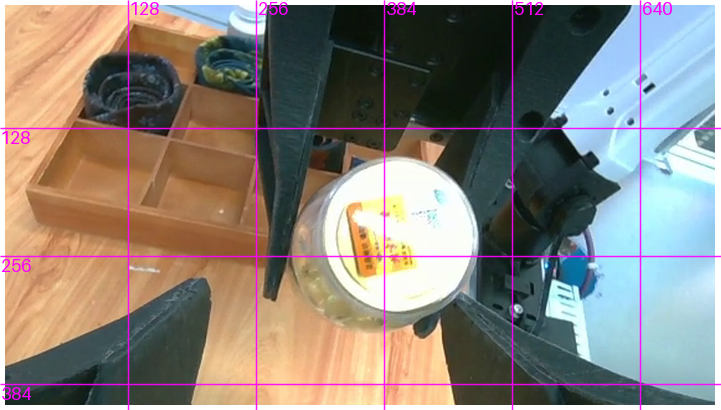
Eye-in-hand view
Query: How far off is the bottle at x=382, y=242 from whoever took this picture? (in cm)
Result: Its depth is about 11.4 centimeters.
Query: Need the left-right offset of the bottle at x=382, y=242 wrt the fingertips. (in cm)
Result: Roughly 1.4 centimeters right for the bottle at x=382, y=242.
